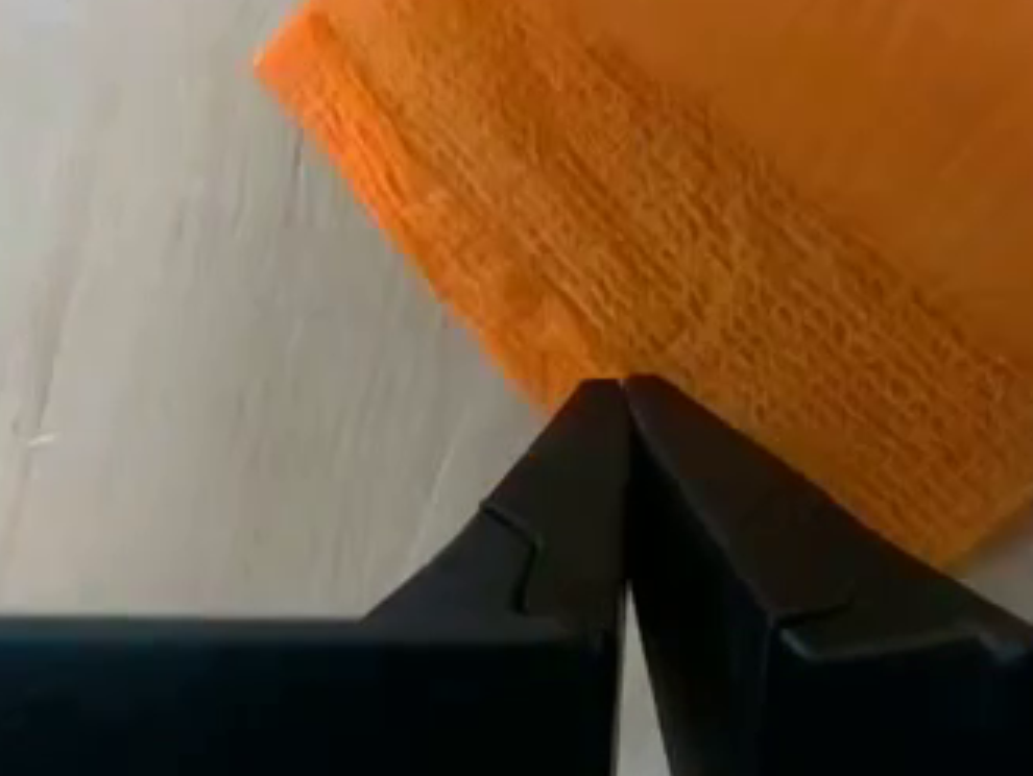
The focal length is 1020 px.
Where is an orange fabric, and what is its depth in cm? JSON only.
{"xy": [630, 255], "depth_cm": 11.5}
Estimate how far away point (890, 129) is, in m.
0.105
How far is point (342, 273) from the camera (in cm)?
13.2
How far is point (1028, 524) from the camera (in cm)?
10.7
